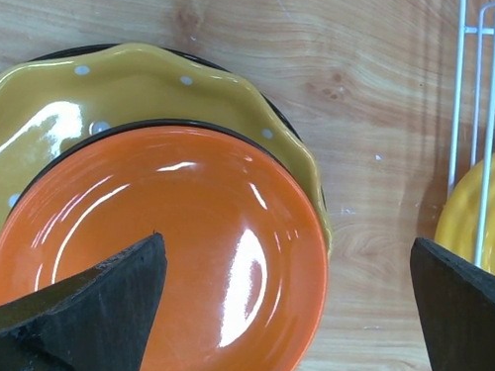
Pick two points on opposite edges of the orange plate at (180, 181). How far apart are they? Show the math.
Real size: about 15.0 cm
Edge pixels: (50, 169), (294, 367)
Size in the image = sqrt((294 - 50)^2 + (367 - 169)^2) = 314 px
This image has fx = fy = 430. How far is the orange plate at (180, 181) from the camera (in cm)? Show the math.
Distance = focal length * real size / size in the image = 430 * 15.0 / 314 = 20.5 cm
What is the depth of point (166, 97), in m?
0.203
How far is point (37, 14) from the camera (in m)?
0.200
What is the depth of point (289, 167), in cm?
22.2
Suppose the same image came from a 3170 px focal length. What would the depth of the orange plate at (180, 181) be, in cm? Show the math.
Distance = focal length * real size / size in the image = 3170 * 15.0 / 314 = 151.4 cm
